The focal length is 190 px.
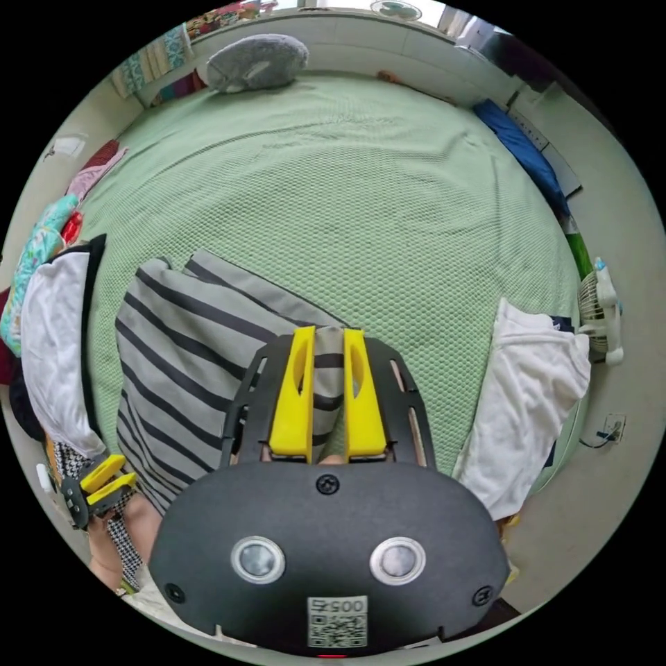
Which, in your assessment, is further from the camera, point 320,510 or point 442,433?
point 442,433

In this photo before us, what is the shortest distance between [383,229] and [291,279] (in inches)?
5.67

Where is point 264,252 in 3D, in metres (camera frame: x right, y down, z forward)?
(-0.090, -0.107, 0.224)

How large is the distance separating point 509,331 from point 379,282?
189mm

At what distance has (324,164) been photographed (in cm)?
24.6

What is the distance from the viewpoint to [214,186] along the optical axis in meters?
0.232

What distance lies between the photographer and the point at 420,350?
0.218 metres

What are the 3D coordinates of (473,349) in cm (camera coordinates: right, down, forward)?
(18.4, 1.6, 22.1)

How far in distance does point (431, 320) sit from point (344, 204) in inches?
7.85

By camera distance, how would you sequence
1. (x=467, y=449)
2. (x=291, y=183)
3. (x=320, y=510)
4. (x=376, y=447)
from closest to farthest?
1. (x=320, y=510)
2. (x=376, y=447)
3. (x=467, y=449)
4. (x=291, y=183)

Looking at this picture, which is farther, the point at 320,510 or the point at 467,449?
the point at 467,449

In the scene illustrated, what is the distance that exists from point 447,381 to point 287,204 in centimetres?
32.1

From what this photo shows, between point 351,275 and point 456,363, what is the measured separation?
6.73 inches

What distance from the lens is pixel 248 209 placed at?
229 mm

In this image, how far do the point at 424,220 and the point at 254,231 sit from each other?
0.805ft

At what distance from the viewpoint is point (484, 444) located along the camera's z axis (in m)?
0.186

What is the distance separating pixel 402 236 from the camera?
9.29 inches

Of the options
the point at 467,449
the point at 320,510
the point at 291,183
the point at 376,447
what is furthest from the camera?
the point at 291,183

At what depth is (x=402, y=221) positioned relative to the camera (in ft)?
0.789

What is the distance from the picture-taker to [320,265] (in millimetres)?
225

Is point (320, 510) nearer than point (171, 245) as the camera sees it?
Yes

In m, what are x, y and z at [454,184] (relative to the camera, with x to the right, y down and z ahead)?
(0.233, -0.299, 0.268)

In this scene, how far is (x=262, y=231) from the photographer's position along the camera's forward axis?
22.8cm
